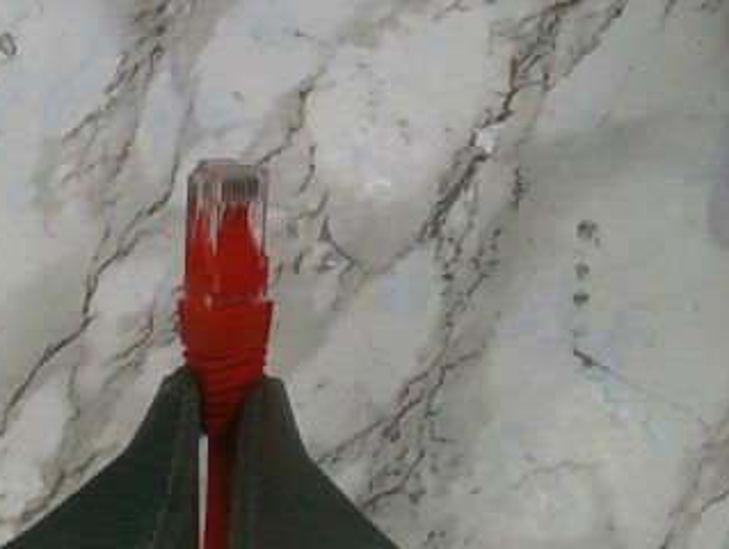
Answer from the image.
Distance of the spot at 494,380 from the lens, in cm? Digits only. 24.4
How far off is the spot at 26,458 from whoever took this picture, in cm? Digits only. 21.7
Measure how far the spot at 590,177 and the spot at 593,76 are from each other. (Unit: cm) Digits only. 3.0
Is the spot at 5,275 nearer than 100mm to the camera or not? no
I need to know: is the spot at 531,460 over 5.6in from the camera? yes
